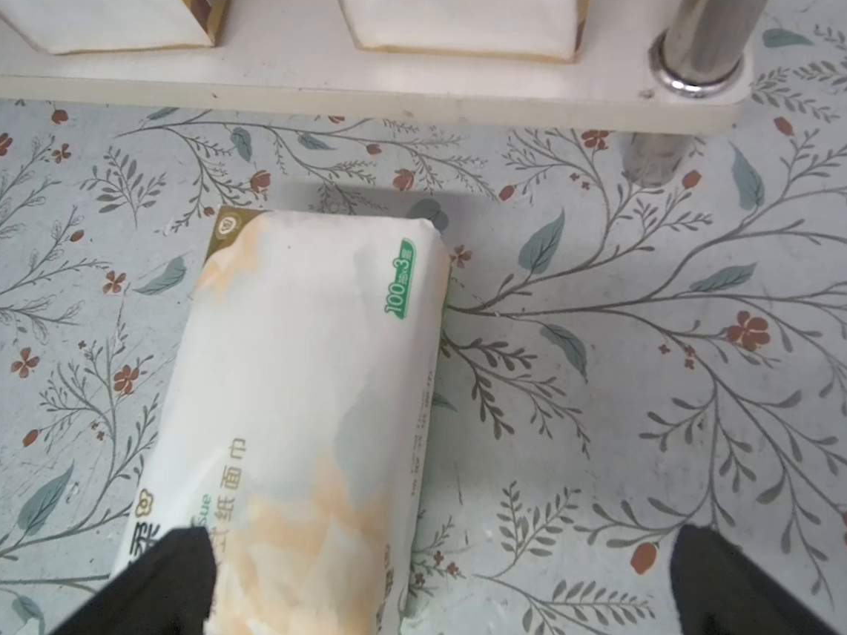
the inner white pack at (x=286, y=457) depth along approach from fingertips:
0.055 meters
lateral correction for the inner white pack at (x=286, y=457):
left
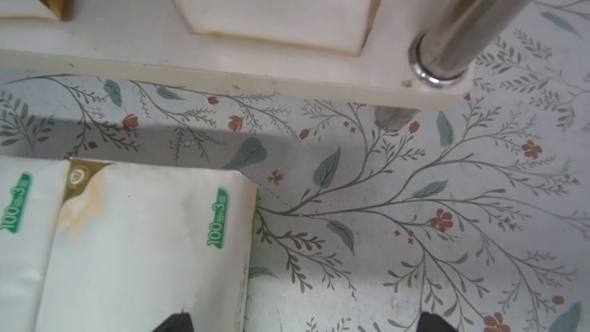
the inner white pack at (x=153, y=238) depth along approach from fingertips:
0.031 meters
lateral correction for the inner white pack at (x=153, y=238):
left
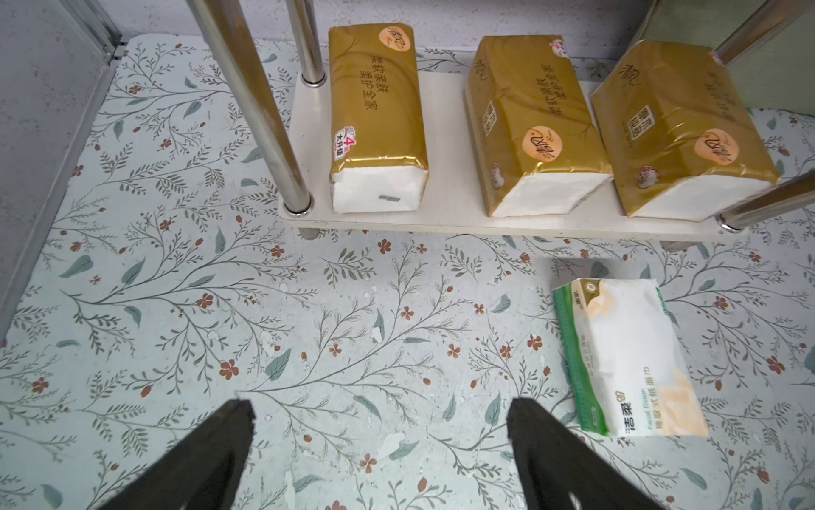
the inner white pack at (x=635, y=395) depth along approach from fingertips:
0.107 meters
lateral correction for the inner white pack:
right
